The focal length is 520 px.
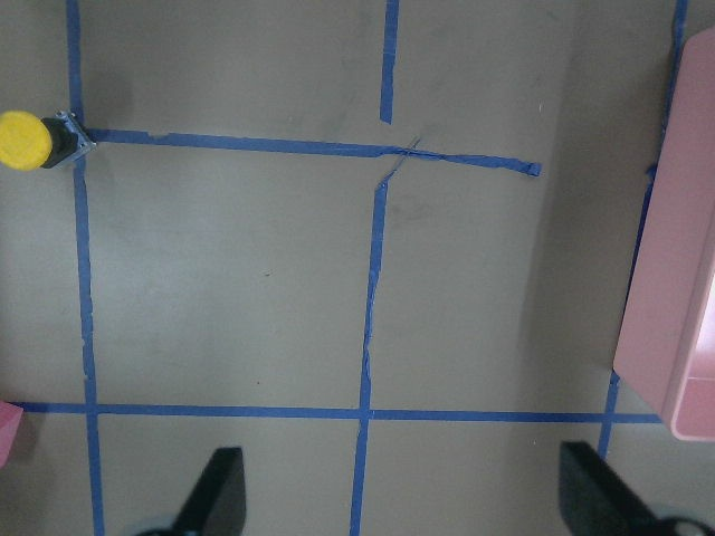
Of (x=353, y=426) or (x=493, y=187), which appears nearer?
(x=493, y=187)

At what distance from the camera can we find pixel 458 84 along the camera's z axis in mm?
420

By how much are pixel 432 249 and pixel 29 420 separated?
1.264 feet

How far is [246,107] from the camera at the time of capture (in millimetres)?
413

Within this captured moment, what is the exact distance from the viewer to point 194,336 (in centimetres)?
45.0

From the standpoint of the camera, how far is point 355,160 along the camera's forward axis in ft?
1.402

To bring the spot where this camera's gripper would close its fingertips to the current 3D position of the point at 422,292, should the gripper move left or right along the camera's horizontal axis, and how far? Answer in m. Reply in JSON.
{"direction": "right", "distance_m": 0.044}

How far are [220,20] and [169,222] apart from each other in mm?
164

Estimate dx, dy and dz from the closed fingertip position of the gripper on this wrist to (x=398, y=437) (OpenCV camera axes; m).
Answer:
(0.024, 0.098, 0.323)

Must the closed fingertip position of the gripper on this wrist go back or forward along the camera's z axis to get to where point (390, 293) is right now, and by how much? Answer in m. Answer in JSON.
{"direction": "forward", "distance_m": 0.293}

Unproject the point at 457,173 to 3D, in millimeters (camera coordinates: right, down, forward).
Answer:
(83, -81, 436)

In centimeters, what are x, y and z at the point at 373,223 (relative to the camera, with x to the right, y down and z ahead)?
(1.2, -3.9, 44.0)

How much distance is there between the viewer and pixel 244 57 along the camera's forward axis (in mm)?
405

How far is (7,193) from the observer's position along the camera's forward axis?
415mm

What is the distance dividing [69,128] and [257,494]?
353 mm

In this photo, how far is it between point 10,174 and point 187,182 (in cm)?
13.9

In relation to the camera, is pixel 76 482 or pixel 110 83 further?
pixel 76 482

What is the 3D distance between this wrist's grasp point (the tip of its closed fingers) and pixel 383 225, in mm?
296

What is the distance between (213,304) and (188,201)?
0.089 m

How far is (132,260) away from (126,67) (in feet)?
0.501

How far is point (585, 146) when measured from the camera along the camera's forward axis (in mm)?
438

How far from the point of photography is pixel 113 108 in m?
0.407

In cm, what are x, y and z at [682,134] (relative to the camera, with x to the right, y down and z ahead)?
(25.9, -10.9, 41.5)

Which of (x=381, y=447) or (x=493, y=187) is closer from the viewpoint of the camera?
(x=493, y=187)

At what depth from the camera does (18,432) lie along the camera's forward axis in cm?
45.8
